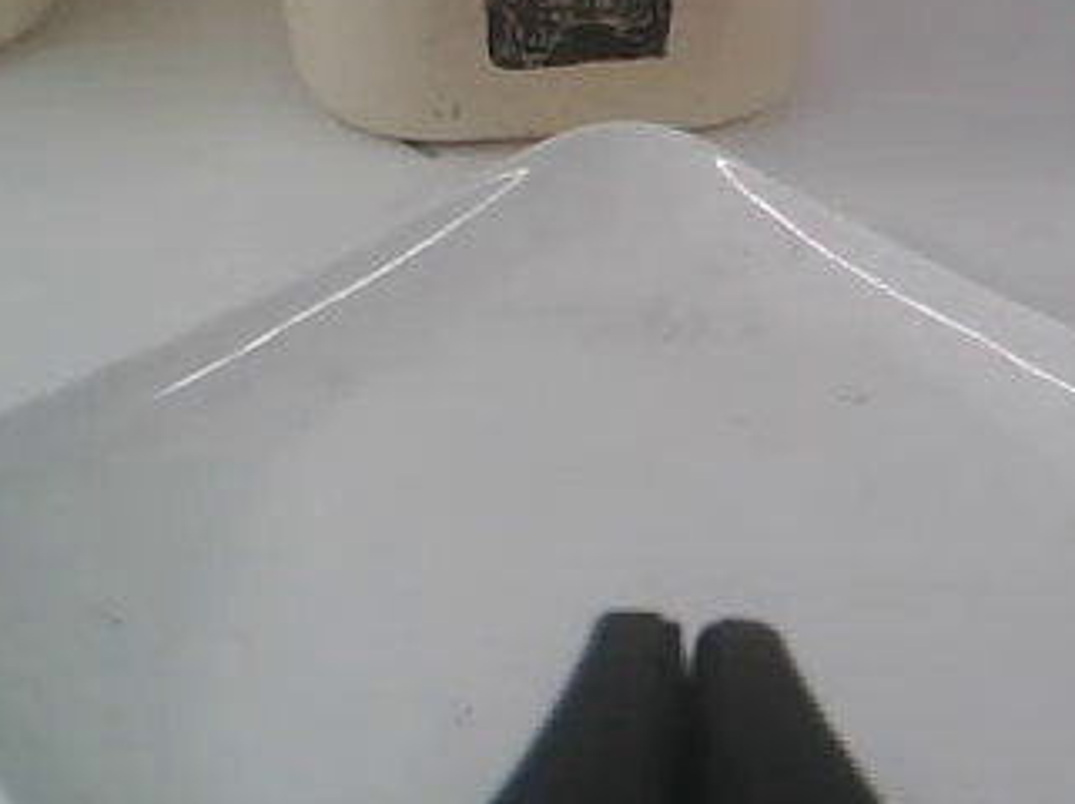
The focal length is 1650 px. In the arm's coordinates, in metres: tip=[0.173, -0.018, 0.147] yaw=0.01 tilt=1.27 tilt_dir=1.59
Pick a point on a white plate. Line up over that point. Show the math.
White plate: at (621, 393)
Going straight down, the gripper lands: below the picture
Gap right in the picture ≈ -0.013 m
Gap up in the picture ≈ 0.231 m
Picture right, in the arm's axes = (cos(yaw), sin(yaw)) = (cos(0.01), sin(0.01)) = (1.000, 0.010)
Picture up, in the arm's axes = (-sin(yaw), cos(yaw)) = (-0.010, 1.000)
Move = gap right × picture right + gap up × picture up = -0.013 × (1.000, 0.010) + 0.231 × (-0.010, 1.000) = (-0.015, 0.231) m
Target = tip + move = (0.173, -0.018) + (-0.015, 0.231) = (0.158, 0.213) m
Length of the move = √((-0.015)² + 0.231²) = 0.231 m
Lined up before moving (within 0.02 m)? 0.231 ≥ 0.02, so no
